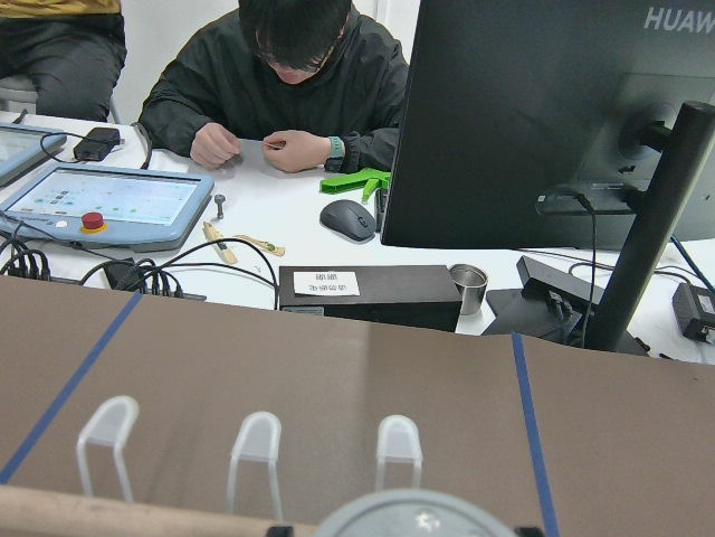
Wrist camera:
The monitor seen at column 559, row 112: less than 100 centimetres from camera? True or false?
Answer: true
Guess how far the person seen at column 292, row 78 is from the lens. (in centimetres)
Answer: roughly 100.7 centimetres
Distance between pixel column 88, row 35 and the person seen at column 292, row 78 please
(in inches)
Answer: roughly 30.8 inches
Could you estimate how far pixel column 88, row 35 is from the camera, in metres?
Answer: roughly 1.415 metres
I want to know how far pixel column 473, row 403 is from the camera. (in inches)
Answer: roughly 18.2 inches
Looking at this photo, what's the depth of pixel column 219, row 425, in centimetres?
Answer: roughly 42.1 centimetres
